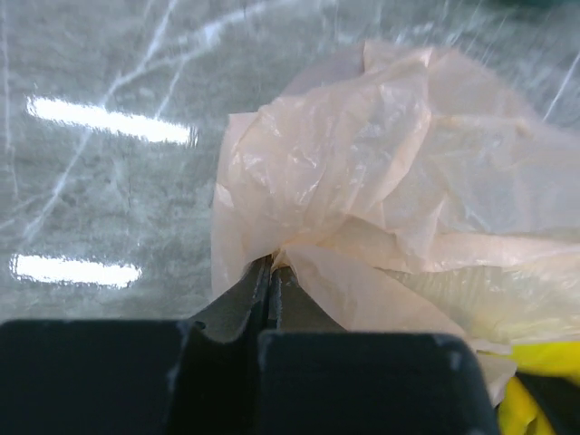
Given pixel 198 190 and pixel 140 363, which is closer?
pixel 140 363

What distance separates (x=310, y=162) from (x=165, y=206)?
9.9 centimetres

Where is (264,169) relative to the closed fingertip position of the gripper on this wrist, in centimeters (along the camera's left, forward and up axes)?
(0.6, 2.6, 4.3)

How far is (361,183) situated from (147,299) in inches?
5.92

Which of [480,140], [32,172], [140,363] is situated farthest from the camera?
[480,140]

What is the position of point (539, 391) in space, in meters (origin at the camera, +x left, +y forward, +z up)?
(-0.141, 0.197, -0.096)

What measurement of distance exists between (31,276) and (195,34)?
0.176 m

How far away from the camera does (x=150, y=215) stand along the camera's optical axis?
0.221 m

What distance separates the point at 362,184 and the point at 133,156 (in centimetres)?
13.8

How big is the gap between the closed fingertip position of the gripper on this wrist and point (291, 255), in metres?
0.018

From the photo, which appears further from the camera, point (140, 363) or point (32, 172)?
point (32, 172)

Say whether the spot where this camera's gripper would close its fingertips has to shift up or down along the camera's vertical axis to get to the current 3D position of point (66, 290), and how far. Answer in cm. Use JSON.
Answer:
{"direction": "down", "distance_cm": 2.5}

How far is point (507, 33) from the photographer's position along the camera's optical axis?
0.282 metres

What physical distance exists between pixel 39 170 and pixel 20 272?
60 millimetres

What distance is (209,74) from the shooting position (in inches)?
8.83

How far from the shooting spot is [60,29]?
0.661 ft

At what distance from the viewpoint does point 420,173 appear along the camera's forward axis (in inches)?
8.68

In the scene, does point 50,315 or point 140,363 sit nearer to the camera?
point 140,363

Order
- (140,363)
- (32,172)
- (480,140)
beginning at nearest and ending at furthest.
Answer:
1. (140,363)
2. (32,172)
3. (480,140)

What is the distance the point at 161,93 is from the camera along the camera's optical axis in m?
0.218

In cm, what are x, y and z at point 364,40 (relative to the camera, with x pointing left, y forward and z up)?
(-5.4, 25.0, 12.8)

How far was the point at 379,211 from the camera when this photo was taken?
0.207m

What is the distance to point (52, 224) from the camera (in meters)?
0.207

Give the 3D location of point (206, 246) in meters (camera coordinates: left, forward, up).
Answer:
(0.054, 0.231, -0.018)

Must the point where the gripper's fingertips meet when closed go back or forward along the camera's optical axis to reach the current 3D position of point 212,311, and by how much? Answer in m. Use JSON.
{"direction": "back", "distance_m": 0.063}

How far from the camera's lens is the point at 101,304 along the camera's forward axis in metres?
0.217

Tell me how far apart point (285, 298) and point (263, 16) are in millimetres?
206
